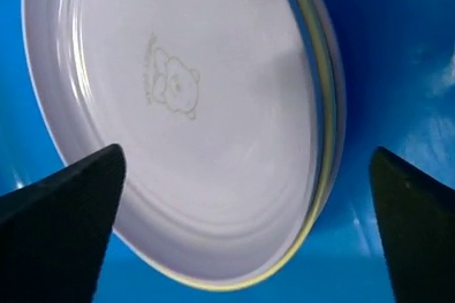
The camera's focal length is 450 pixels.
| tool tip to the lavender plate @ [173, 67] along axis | 77 millimeters |
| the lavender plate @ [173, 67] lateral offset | Left 40 millimeters |
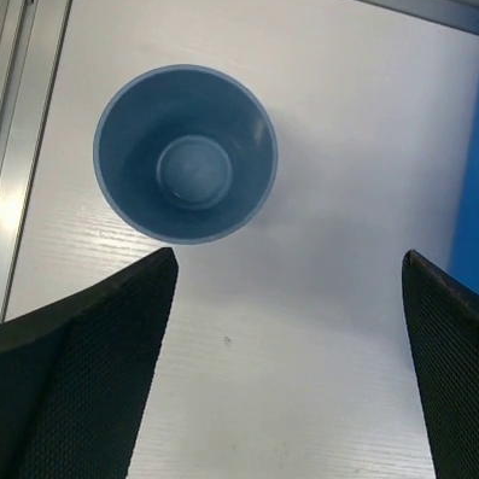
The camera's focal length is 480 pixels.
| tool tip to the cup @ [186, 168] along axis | 157 millimeters |
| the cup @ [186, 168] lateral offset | Left 82 millimeters |
